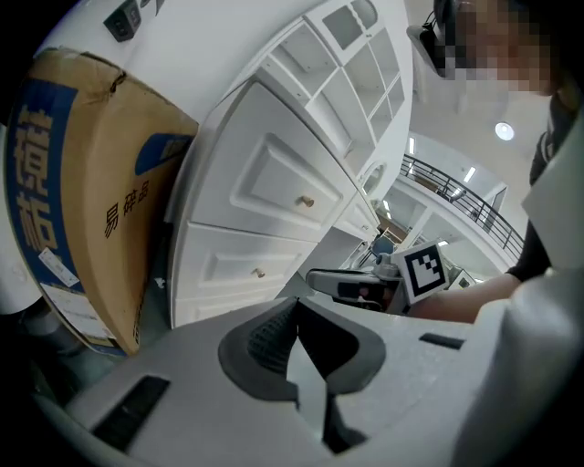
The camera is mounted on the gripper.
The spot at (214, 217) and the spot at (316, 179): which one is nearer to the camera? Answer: The spot at (214, 217)
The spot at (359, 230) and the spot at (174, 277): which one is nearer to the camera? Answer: The spot at (174, 277)
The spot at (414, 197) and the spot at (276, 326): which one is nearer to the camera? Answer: The spot at (276, 326)
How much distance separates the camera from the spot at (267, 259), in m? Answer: 0.357 meters
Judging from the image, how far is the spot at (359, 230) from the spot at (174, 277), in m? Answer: 0.740 meters
